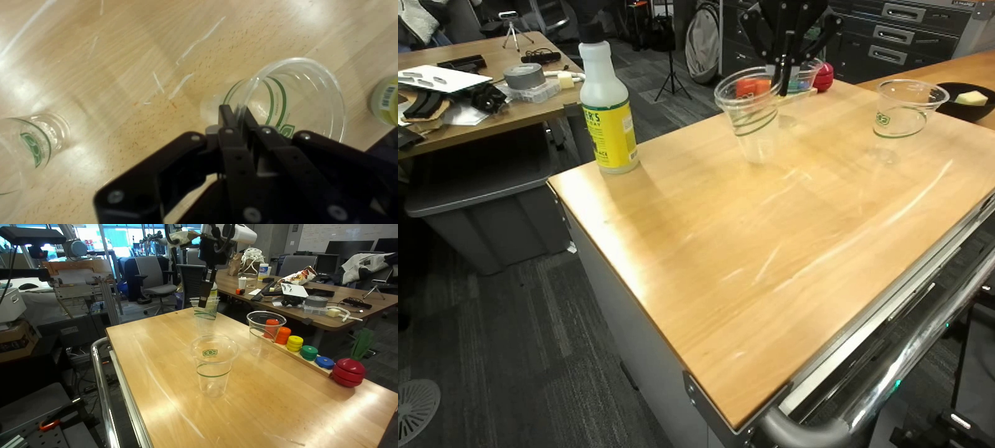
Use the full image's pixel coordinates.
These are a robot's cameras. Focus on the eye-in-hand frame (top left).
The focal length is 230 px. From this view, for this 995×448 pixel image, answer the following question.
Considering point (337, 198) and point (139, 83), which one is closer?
point (337, 198)

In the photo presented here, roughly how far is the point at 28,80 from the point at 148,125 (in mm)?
142

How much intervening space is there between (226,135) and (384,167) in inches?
2.87

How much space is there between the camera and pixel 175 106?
28.1cm

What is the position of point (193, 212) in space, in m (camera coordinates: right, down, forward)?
(-0.003, 0.037, 0.081)

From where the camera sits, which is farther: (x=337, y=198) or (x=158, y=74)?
(x=158, y=74)

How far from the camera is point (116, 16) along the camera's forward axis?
25.4 cm

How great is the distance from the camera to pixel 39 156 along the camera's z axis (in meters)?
0.208

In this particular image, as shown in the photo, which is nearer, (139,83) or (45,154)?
(45,154)

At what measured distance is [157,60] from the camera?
0.878 ft

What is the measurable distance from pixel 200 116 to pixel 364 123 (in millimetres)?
228

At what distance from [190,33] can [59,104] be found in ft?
0.576

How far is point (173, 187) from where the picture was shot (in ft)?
0.350

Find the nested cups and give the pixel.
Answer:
[311,96]

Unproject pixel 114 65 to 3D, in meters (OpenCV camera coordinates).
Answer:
(-0.101, -0.051, 0.264)

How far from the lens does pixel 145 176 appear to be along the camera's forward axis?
0.093 m

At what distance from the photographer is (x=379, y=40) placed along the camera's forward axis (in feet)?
0.952

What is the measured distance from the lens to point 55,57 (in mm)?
256
